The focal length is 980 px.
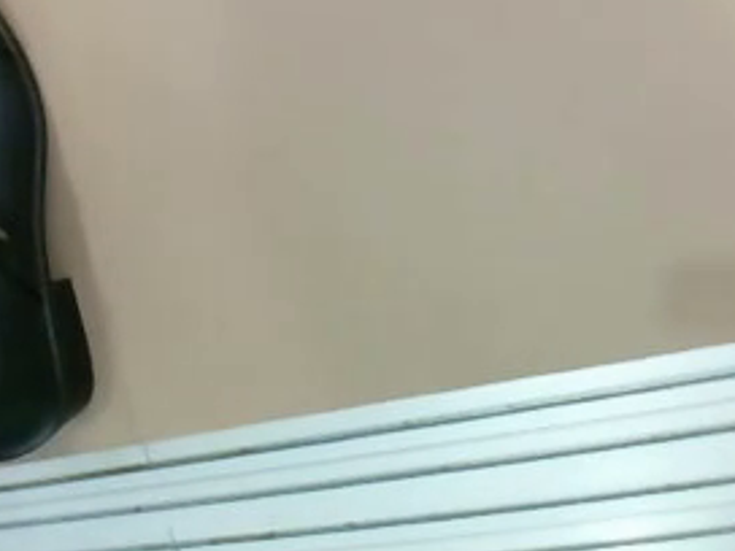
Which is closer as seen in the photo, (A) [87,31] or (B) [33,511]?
(A) [87,31]

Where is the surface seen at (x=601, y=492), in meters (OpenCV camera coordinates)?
(0.136, 0.124, 0.546)

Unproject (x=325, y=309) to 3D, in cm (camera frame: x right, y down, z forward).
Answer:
(-1.9, 1.5, 43.4)

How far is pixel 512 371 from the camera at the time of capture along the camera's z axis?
409mm

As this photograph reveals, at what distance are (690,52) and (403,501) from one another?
34.1 centimetres

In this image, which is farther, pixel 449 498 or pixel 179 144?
pixel 449 498

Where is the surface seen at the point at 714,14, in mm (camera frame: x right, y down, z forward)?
(132, -103, 353)

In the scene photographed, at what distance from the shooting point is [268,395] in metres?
0.453

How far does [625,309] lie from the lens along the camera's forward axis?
38.7cm

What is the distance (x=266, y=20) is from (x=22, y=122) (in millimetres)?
130

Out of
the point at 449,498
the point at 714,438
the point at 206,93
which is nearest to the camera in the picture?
the point at 206,93

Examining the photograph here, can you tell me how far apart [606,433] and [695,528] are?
3.01 inches

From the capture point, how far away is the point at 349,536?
61.2cm

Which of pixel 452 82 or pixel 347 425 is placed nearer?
pixel 452 82

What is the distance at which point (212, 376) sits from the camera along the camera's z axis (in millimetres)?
463

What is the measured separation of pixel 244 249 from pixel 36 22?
160 mm

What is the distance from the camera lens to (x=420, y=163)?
0.407 m

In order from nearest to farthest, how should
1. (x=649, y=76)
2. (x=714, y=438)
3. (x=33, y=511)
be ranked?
(x=649, y=76), (x=714, y=438), (x=33, y=511)

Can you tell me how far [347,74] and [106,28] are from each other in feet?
0.411

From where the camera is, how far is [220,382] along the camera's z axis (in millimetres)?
462

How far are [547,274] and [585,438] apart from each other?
0.599ft

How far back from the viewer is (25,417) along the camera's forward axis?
1.441 ft

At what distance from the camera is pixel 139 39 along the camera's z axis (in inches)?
17.44
